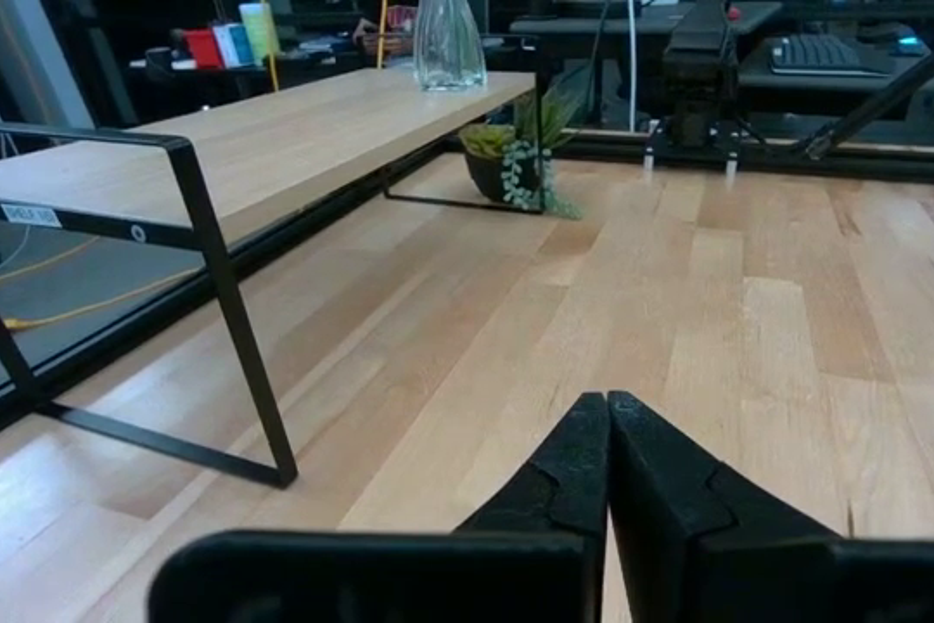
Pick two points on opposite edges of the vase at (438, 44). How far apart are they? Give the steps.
Physical size ~ 5.6 cm
Edges: (414, 44), (481, 44)
Size in the image = 481 - 414 = 67 px
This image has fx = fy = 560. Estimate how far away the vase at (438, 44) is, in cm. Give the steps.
Depth = focal length * physical size / size in the image = 560 * 5.6 / 67 = 46.8 cm
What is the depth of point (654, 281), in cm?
48.3
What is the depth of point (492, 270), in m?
0.506
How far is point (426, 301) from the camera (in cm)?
46.2
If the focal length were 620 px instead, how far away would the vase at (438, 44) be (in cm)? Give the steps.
Depth = focal length * physical size / size in the image = 620 * 5.6 / 67 = 51.8 cm
